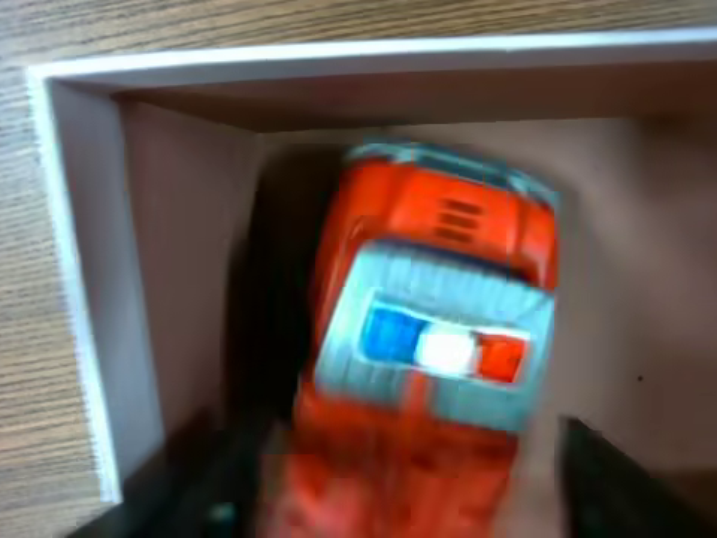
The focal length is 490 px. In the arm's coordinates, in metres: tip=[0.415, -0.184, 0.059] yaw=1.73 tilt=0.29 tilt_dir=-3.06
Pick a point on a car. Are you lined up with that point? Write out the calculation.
Car: at (433, 299)
Spot straight below the gripper: (407, 442)
Error right in the picture ≈ 0.006 m
Error up in the picture ≈ 0.028 m
Picture right, in the arm's axes = (cos(yaw), sin(yaw)) = (cos(1.73), sin(1.73)) = (-0.159, 0.987)
Picture up, in the arm's axes = (-sin(yaw), cos(yaw)) = (-0.987, -0.159)
Move = error right × picture right + error up × picture up = 0.006 × (-0.159, 0.987) + 0.028 × (-0.987, -0.159) = (-0.029, 0.001) m
Goal = tip + move = (0.415, -0.184) + (-0.029, 0.001) = (0.386, -0.183) m
Distance to move = √((-0.029)² + 0.001²) = 0.029 m
Lined up (within 0.02 m)? 0.029 ≥ 0.02, so no
